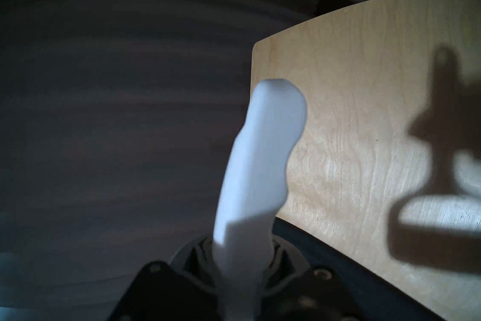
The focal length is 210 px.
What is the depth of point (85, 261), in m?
0.986
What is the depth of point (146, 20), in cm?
76.5
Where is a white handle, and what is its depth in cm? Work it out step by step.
Position in the image: (254, 190)
Edges: (218, 203), (274, 216)
Span in the image = sqrt((274 - 218)^2 + (216 - 203)^2) = 57 px
Real span: about 2.4 cm
Distance = focal length * real span / span in the image = 210 * 2.4 / 57 = 8.8 cm
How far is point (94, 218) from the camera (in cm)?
96.5
